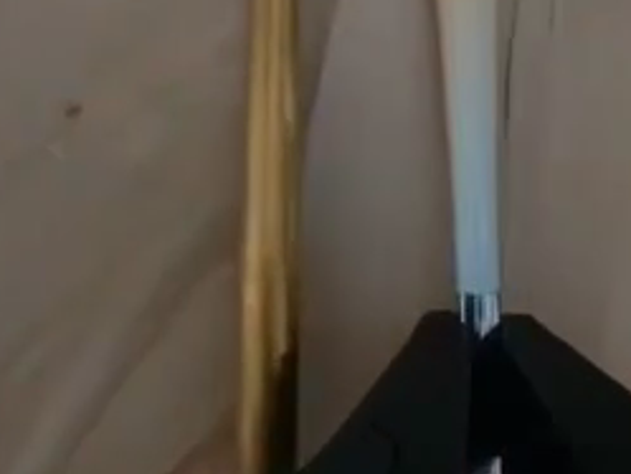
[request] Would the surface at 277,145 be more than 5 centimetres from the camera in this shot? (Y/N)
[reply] Y
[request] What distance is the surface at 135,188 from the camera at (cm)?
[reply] around 10.9 centimetres
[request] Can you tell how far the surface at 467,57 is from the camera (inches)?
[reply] around 4.4 inches
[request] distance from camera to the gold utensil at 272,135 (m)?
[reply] around 0.111 metres
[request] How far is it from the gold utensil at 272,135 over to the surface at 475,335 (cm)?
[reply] around 3.8 centimetres
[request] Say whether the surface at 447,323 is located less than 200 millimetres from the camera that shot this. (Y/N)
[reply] Y
